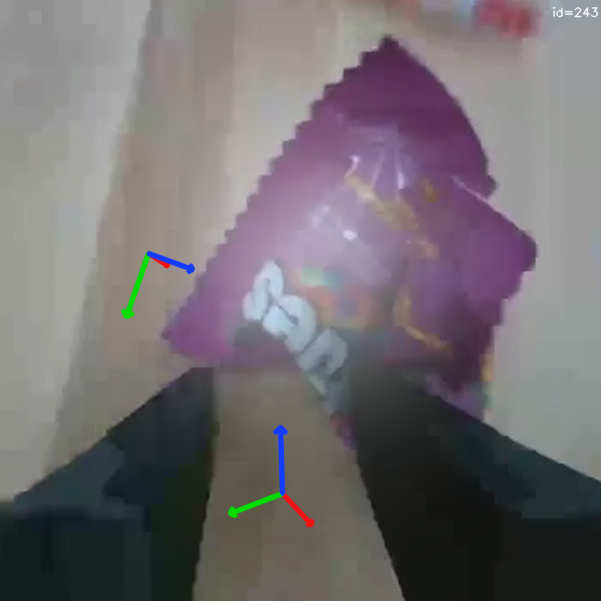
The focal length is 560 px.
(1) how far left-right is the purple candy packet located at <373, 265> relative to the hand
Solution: right: 1.2 centimeters
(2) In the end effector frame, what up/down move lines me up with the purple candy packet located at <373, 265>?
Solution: up: 2.9 centimeters
